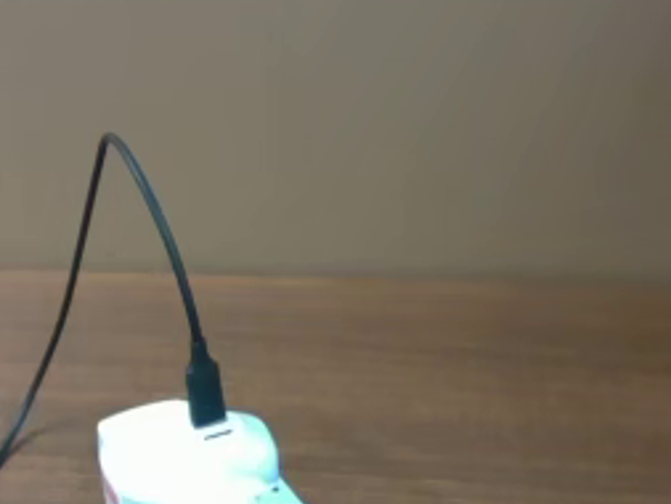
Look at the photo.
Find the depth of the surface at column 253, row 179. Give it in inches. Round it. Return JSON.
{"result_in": 24}
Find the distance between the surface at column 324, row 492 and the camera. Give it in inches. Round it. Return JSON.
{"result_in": 16}
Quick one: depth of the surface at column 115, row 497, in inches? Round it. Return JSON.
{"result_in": 13}
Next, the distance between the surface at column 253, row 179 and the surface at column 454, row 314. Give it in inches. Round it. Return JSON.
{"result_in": 7}
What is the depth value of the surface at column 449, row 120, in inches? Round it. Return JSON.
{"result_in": 24}
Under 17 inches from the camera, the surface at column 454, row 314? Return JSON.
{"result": false}
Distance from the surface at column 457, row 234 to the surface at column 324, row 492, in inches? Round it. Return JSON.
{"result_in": 11}
